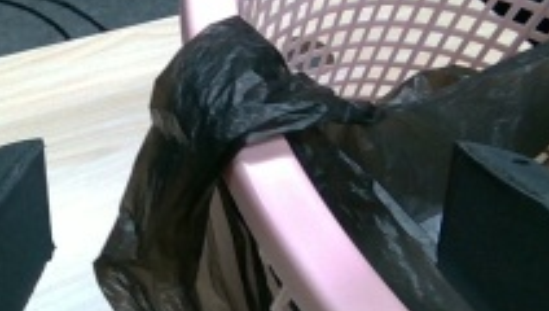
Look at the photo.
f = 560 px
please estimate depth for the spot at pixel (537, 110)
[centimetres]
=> 20.8 centimetres
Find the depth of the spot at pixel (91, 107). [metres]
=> 0.417 metres
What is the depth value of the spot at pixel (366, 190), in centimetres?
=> 13.6 centimetres
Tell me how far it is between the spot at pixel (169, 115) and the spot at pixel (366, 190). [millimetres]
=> 53 millimetres
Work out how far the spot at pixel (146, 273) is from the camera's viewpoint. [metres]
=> 0.124 metres
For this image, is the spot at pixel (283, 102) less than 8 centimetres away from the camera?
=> nope
